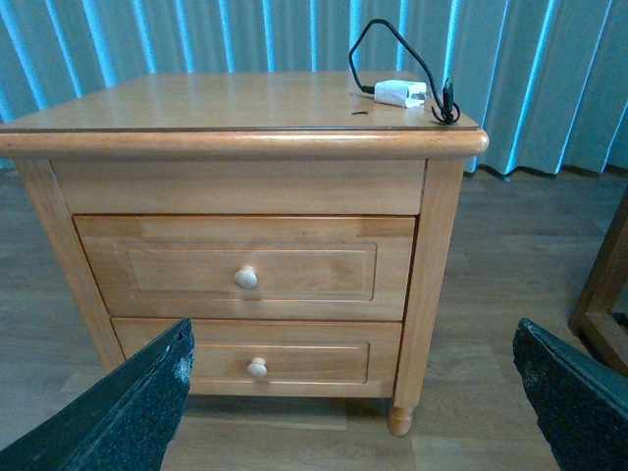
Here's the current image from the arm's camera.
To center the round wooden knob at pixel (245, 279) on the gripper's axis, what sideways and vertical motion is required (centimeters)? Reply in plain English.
It's 8.6 centimetres to the left and 18.8 centimetres down.
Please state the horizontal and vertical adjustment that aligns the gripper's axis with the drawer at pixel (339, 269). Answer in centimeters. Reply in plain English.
In the gripper frame, pointing the fingers straight at the drawer at pixel (339, 269) calls for a shift of 1.9 centimetres to the right and 18.3 centimetres down.
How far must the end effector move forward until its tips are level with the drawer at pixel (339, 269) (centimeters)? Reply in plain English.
That'd be 29.5 centimetres.
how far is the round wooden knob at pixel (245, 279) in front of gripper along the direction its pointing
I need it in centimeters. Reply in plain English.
About 28.2 centimetres along the axis.
